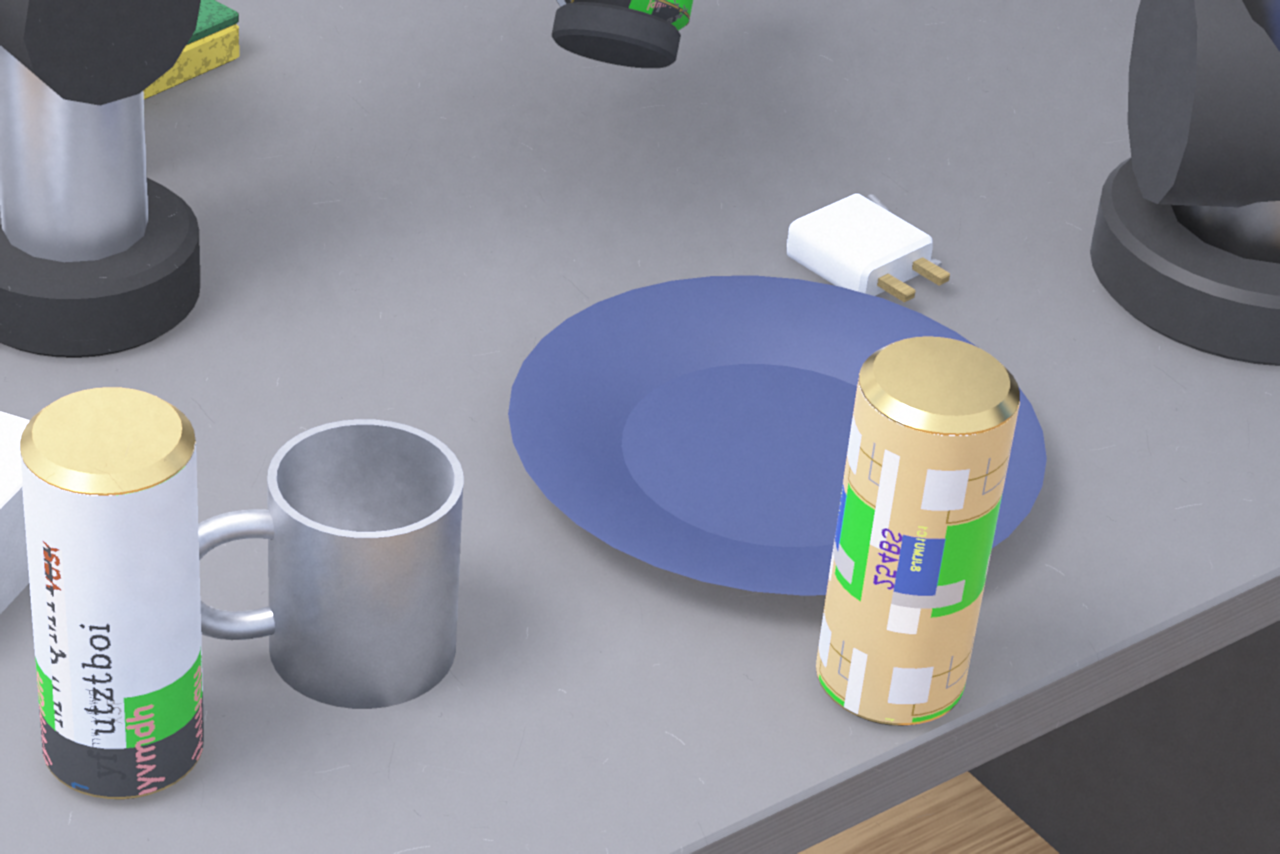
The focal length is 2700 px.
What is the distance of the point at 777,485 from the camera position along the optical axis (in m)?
1.044

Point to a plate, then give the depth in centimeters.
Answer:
(721, 424), 107.4 centimeters

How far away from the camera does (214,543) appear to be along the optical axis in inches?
35.49

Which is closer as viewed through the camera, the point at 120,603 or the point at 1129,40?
the point at 120,603

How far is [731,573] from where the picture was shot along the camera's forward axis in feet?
3.215

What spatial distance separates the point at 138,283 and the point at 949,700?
1.206 feet

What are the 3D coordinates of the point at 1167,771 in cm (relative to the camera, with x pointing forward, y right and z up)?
(185.7, 36.3, -23.7)

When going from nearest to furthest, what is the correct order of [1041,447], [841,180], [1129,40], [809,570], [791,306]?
[809,570], [1041,447], [791,306], [841,180], [1129,40]

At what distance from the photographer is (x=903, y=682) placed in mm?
926

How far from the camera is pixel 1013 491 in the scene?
1032mm

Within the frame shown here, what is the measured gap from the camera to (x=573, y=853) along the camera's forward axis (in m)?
0.882

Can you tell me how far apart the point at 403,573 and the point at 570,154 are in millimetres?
389

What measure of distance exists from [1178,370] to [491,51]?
1.260 ft

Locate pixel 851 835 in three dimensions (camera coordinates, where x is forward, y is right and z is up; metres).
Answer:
(1.986, 0.156, -0.300)

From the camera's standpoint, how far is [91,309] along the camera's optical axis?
106.8 centimetres

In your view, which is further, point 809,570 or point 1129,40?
point 1129,40

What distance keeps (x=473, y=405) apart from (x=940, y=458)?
10.47 inches

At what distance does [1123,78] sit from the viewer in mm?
1344
